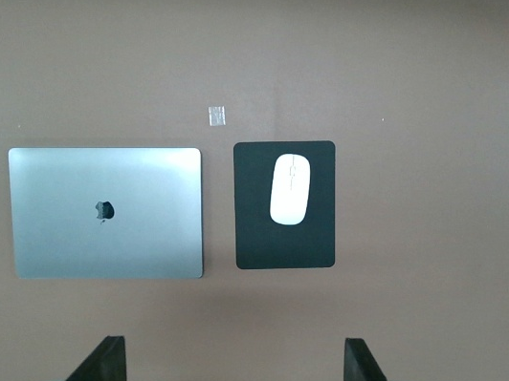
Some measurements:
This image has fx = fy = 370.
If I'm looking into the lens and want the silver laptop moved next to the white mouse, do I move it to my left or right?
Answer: left
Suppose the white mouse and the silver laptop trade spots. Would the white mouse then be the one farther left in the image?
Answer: yes
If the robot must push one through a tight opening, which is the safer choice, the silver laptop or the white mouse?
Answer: the white mouse
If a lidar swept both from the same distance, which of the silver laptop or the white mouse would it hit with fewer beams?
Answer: the white mouse
